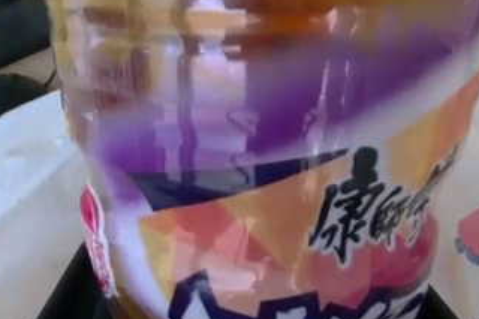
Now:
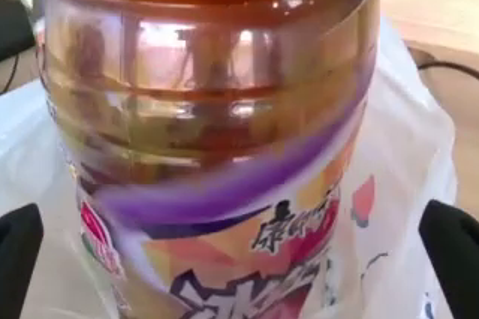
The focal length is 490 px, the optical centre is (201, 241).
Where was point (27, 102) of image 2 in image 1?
hidden
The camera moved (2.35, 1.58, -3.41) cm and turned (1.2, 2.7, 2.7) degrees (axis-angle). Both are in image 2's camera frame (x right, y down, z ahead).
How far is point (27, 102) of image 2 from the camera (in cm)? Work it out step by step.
Same point in image 1: hidden, so can't triangulate
Estimated depth ~ 22.0 cm
